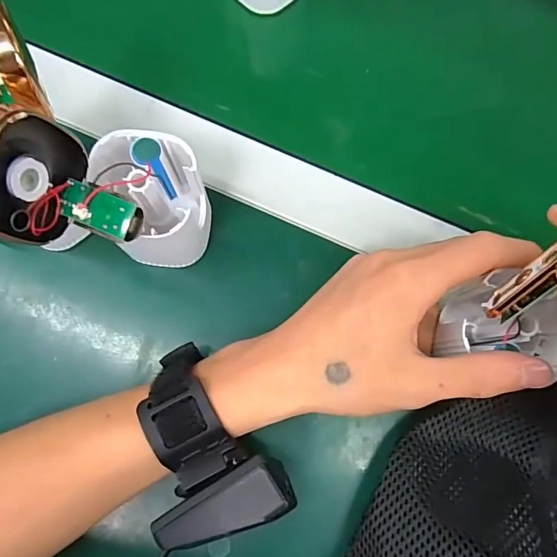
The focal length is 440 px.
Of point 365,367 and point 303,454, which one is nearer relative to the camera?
point 365,367

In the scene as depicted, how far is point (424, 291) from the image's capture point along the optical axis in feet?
0.674

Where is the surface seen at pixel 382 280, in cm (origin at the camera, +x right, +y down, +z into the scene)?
(4.9, 0.2, 21.1)

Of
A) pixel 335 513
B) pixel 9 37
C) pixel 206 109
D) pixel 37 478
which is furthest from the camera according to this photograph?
pixel 206 109

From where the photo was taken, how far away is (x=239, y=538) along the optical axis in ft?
0.820

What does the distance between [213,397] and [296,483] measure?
3.56 inches

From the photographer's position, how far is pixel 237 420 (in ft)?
0.706

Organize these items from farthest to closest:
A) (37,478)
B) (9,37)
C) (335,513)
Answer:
(335,513), (37,478), (9,37)

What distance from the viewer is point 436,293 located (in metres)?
0.206

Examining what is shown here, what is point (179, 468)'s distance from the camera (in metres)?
0.217

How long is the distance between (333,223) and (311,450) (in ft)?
0.476

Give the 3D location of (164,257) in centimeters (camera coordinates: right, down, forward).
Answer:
(-7.1, -1.1, 27.5)

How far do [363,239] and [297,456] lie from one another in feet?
0.468

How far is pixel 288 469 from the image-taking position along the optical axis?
25.9cm

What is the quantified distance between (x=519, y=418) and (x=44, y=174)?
0.282 metres

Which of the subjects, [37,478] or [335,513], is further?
[335,513]

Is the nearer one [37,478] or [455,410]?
[37,478]

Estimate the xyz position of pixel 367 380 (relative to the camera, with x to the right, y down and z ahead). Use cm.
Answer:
(4.2, 4.9, 20.6)

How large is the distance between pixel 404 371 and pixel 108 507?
16.8 cm

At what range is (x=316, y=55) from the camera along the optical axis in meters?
0.339

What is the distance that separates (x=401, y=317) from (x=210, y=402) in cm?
10.1

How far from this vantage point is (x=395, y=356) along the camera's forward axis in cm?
20.5

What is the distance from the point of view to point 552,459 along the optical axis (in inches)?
9.82
